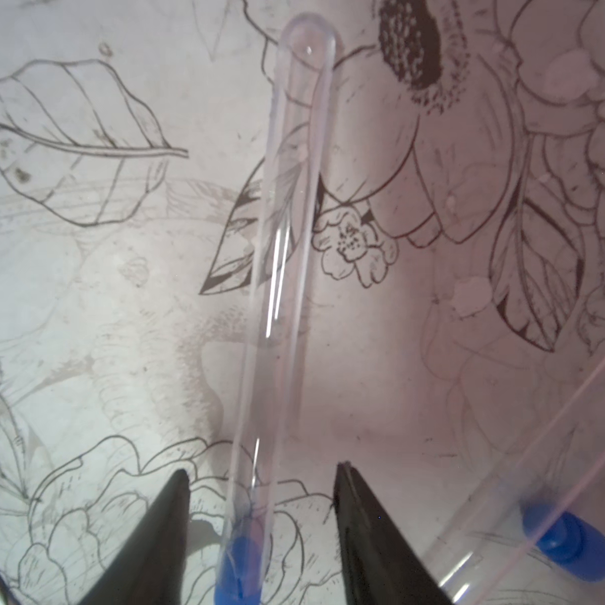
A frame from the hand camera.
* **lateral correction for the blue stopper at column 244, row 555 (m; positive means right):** -0.007
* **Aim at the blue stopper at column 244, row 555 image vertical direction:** down
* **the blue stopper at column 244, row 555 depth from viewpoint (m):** 0.110
